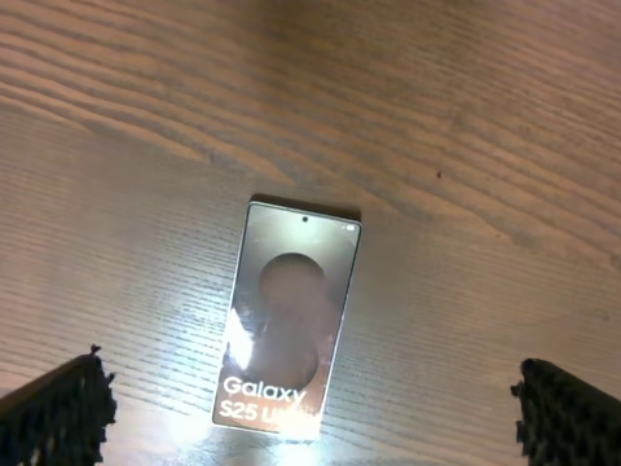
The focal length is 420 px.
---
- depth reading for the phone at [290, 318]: 29.1 cm
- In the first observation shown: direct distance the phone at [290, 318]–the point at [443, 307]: 11.1 cm
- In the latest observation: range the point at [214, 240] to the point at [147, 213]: 4.8 cm
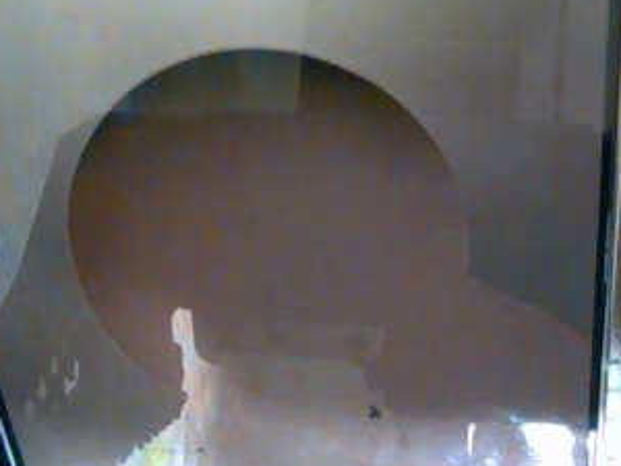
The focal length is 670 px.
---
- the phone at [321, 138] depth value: 7.6 cm
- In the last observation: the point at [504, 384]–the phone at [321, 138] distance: 4.1 cm
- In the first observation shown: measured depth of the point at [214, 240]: 28.5 cm
